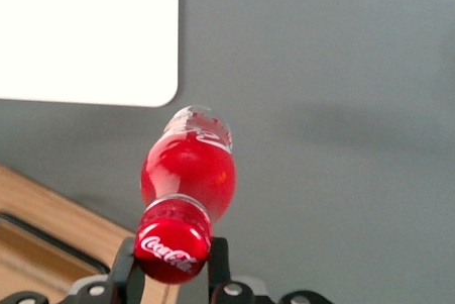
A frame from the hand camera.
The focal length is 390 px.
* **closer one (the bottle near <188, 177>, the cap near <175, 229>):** The cap.
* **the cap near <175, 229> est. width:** 27 mm.
